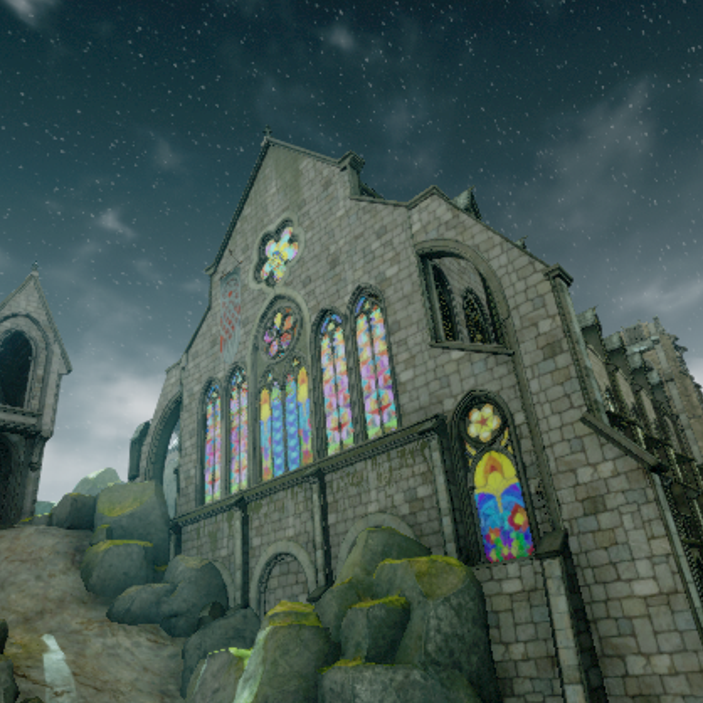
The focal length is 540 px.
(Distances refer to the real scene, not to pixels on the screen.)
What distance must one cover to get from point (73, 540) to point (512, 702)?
20.1 meters

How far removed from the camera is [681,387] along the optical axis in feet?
176

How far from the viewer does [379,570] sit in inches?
594

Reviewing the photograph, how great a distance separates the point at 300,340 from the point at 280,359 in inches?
54.5

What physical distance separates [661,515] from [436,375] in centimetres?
844

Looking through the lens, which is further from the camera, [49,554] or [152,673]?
[49,554]

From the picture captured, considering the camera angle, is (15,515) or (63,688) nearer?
(63,688)

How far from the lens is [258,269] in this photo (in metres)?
29.4

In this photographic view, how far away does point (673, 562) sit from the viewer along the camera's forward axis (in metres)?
12.0

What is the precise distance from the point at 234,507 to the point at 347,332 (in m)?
9.03

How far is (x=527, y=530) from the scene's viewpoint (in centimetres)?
1506

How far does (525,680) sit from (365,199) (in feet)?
62.8

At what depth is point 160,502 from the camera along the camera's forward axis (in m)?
26.5

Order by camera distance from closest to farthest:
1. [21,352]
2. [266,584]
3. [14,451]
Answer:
1. [266,584]
2. [14,451]
3. [21,352]

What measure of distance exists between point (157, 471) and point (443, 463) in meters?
20.2

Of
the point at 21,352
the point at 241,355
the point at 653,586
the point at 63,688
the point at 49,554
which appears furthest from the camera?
the point at 21,352

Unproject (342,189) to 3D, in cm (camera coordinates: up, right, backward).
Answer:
(757, -34, -2596)

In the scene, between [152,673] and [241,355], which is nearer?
[152,673]

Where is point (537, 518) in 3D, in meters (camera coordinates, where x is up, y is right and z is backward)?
(-4.77, 5.32, -14.71)

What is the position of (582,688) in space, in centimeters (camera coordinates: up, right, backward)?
(-774, 532, -1154)

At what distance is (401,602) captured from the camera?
13.3 m

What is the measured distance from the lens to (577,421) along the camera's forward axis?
14.6 meters

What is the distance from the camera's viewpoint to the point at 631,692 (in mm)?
11769
